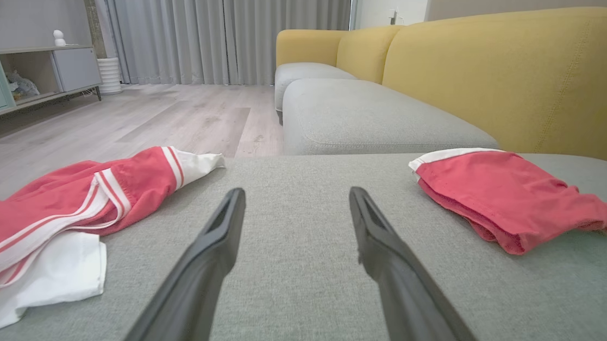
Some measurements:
Can you tell if pixel (452, 260) is closer to the camera than pixel (183, 141)? Answer yes or no.
yes
Guess how far pixel (508, 73) is from the lens. I need it in m.
0.8
distance camera pixel (158, 87)
I need it in m.
3.2
Need to know if pixel (50, 117) is further from the camera than pixel (429, 233). Answer yes or no.
yes
Could you estimate how far pixel (82, 32) is from the camera (m)?
2.6
